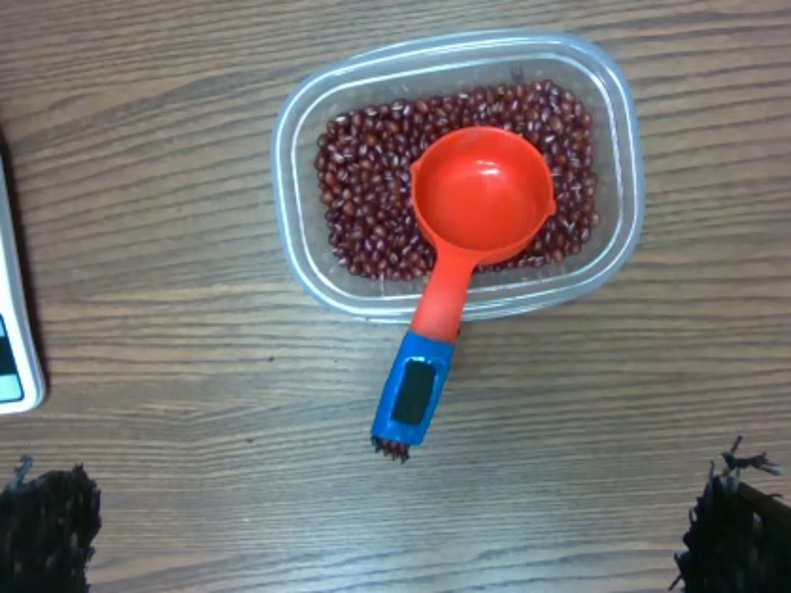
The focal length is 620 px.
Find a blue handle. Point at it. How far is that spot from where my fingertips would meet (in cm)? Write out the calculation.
Where the fingertips would meet: pixel (399, 505), depth ≈ 9.5 cm
Blue handle: pixel (412, 393), depth ≈ 25.6 cm
Forward = object depth − fingertip depth = 25.6 − 9.5 = 16.1 cm
Right of the fingertips ≈ 0.5 cm
Down from the fingertips ≈ 1.2 cm
Distance = √(forward² + right² + down²) = √(16.1² + 0.5² + 1.2²) = 16.2 cm
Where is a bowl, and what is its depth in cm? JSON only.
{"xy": [446, 65], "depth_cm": 26.7}
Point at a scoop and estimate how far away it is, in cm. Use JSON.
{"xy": [484, 180], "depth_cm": 28.6}
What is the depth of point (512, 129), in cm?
29.6
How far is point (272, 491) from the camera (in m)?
0.363
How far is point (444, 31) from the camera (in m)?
0.333
